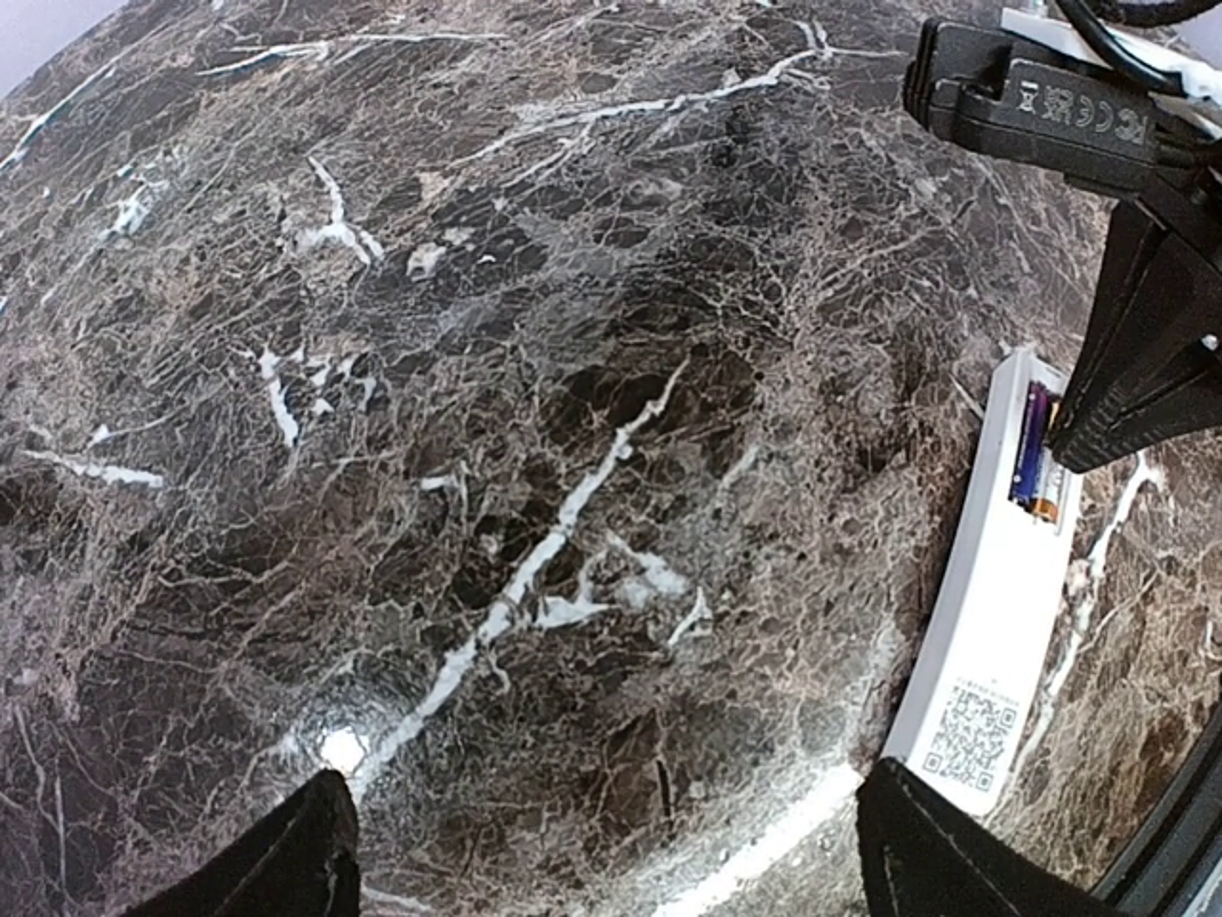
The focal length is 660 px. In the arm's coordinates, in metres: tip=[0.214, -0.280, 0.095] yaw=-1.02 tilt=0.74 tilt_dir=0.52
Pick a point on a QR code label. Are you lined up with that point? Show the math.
QR code label: pixel (978, 725)
Where the gripper would land if lowered vertically: (600, 749)
Gap right in the picture ≈ 0.106 m
Gap up in the picture ≈ -0.002 m
Picture right, in the arm's axes = (cos(yaw), sin(yaw)) = (cos(-1.02), sin(-1.02)) = (0.523, -0.852)
Picture up, in the arm's axes = (-sin(yaw), cos(yaw)) = (0.852, 0.523)
Move = gap right · picture right + gap up · picture up = 0.106 · (0.523, -0.852) + (-0.002) · (0.852, 0.523) = (0.054, -0.091) m
Target = tip + move = (0.214, -0.280) + (0.054, -0.091) = (0.268, -0.371) m
Distance to move = √(0.054² + (-0.091)²) = 0.106 m
Lined up (within 0.02 m)? 0.106 ≥ 0.02, so no
